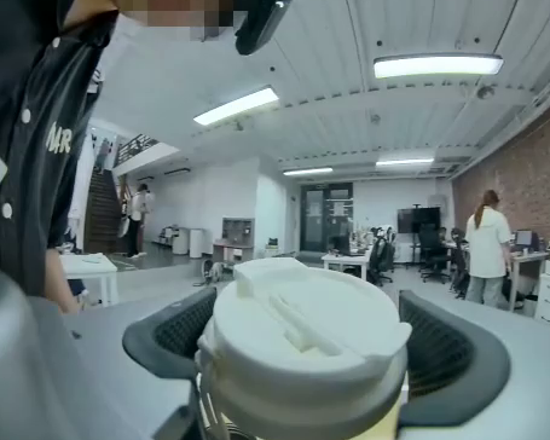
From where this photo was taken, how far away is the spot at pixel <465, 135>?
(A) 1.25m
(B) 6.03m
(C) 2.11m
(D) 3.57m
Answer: C
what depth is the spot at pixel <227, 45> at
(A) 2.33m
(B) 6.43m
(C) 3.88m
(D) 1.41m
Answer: D
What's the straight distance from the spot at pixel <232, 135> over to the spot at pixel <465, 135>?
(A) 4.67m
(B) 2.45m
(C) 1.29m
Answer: A
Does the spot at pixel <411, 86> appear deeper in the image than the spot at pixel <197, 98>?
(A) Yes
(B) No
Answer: B
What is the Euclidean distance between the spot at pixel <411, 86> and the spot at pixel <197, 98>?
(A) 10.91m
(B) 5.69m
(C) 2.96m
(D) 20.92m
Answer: C
